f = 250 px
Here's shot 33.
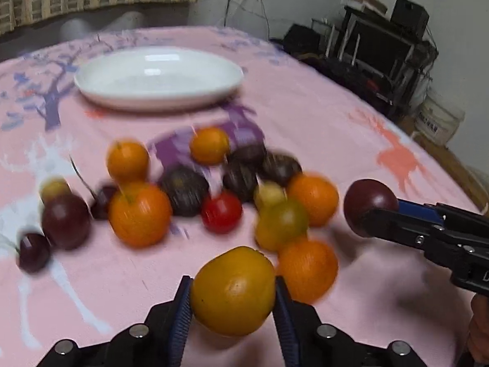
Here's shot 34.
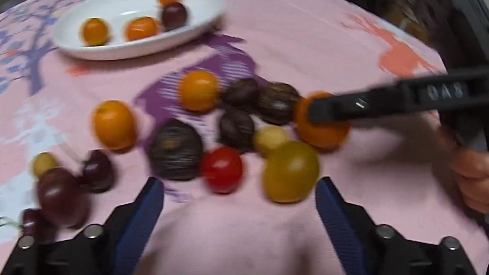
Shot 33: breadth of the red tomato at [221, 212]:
3.0 cm
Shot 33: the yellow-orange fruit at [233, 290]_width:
3.5 cm
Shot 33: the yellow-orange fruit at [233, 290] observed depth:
9.7 cm
